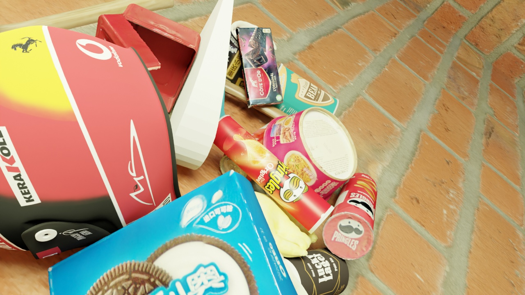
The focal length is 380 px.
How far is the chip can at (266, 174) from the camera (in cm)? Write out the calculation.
Opposite edges: (218, 127), (323, 222)
True size parallel to the image plane ≈ 21.4 cm
Size in pixels = sqrt((323 - 218)^2 + (222 - 127)^2) = 142 px
Depth = focal length * true size / size in pixels = 380 * 21.4 / 142 = 57.3 cm
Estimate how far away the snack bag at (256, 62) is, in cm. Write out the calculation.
Opposite edges: (253, 27), (266, 105)
True size parallel to the image plane ≈ 15.2 cm
Size in pixels = sqrt((266 - 253)^2 + (105 - 27)^2) = 79 px
Depth = focal length * true size / size in pixels = 380 * 15.2 / 79 = 73.1 cm
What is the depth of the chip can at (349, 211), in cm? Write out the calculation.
Opposite edges: (355, 173), (349, 260)
True size parallel to the image plane ≈ 15.0 cm
Size in pixels = sqrt((355 - 349)^2 + (260 - 173)^2) = 87 px
Depth = focal length * true size / size in pixels = 380 * 15.0 / 87 = 65.5 cm
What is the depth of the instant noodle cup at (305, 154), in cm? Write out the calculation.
Opposite edges: (275, 118), (344, 183)
True size parallel to the image plane ≈ 16.7 cm
Size in pixels = sqrt((344 - 275)^2 + (183 - 118)^2) = 95 px
Depth = focal length * true size / size in pixels = 380 * 16.7 / 95 = 66.8 cm
